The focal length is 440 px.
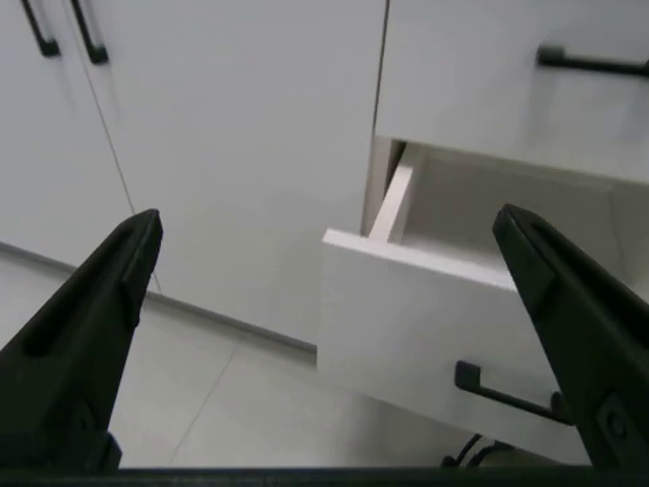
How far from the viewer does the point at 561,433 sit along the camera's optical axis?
0.392 m

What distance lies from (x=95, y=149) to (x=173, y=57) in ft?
0.718

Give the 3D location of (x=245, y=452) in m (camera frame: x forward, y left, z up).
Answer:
(0.705, 0.130, -0.340)

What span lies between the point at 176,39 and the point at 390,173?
278 millimetres

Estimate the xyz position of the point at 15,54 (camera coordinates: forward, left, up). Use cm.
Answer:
(55.8, 40.7, 24.8)

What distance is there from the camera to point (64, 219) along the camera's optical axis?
29.42 inches

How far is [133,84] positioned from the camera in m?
0.527

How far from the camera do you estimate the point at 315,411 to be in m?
0.749

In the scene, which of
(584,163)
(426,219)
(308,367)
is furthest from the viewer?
(308,367)

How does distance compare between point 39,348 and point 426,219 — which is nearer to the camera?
point 39,348

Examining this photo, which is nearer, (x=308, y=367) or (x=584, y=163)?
(x=584, y=163)

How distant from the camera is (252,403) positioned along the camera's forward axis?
2.478ft

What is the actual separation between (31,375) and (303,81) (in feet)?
1.421

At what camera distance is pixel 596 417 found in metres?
0.090

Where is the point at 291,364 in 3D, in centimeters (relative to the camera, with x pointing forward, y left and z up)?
(80.0, 6.2, -22.1)

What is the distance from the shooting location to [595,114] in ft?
1.302

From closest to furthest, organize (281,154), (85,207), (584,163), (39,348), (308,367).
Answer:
1. (39,348)
2. (584,163)
3. (281,154)
4. (85,207)
5. (308,367)

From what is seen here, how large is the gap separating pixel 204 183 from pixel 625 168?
468 millimetres

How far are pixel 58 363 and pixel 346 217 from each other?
48.2 centimetres

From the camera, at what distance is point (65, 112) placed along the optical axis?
0.592m

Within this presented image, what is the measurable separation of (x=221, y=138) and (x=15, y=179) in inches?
17.42

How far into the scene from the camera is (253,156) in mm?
536
